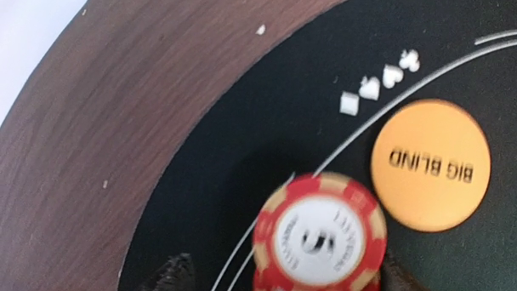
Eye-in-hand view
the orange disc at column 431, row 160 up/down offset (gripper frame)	up by 35 mm
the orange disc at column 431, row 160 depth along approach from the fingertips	20 mm
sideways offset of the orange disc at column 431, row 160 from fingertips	right by 55 mm
